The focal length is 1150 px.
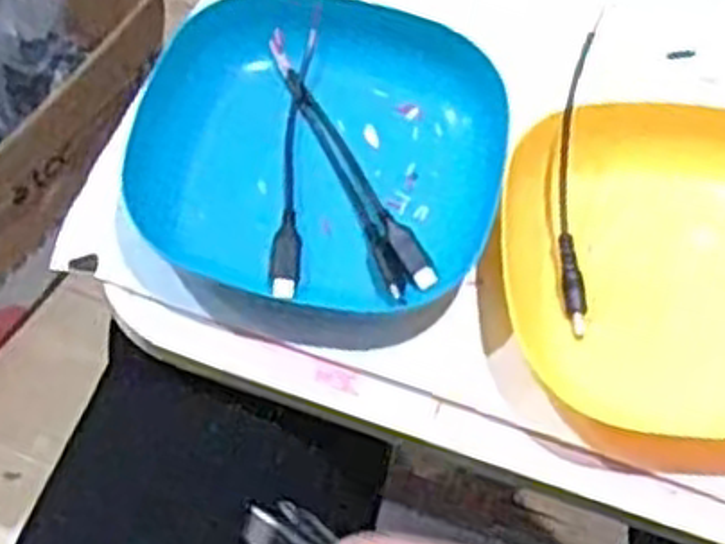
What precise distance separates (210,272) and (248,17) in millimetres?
111

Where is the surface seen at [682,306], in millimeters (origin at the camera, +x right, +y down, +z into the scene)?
(123, 13, 440)

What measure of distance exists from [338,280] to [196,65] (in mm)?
106

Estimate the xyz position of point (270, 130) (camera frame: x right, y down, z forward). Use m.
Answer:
(-0.037, -0.057, 0.459)

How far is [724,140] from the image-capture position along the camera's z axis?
0.461 meters

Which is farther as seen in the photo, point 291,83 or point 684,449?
point 291,83

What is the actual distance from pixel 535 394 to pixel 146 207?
0.521 feet

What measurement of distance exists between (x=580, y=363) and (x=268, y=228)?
5.02 inches

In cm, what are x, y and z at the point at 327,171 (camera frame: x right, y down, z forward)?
(-1.4, -4.0, 45.5)

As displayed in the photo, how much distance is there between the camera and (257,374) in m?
0.424

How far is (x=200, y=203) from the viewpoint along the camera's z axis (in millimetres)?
438

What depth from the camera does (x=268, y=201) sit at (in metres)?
0.446

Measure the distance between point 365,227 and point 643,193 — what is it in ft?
0.374

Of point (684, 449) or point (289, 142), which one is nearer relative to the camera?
point (684, 449)

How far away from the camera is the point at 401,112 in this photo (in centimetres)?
47.5

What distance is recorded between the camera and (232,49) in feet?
1.519

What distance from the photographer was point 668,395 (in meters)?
0.414

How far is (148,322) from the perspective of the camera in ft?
1.410

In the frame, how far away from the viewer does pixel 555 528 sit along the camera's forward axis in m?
0.929

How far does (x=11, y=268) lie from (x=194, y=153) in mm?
504
